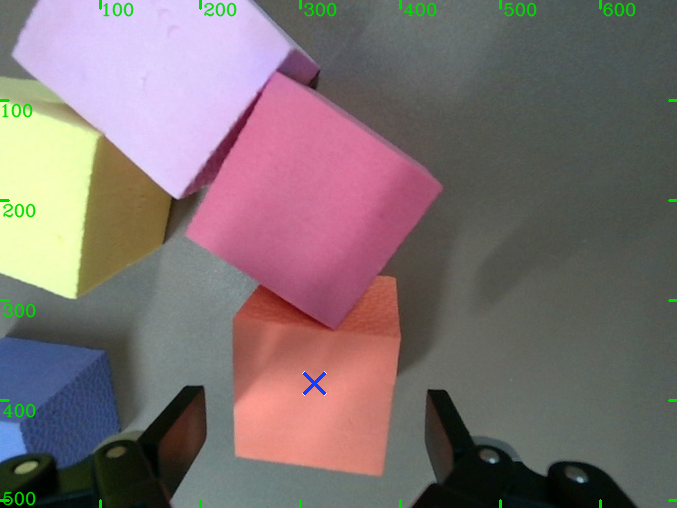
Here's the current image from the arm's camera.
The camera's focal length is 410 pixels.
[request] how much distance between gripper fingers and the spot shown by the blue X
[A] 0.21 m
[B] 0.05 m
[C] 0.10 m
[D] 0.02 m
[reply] D
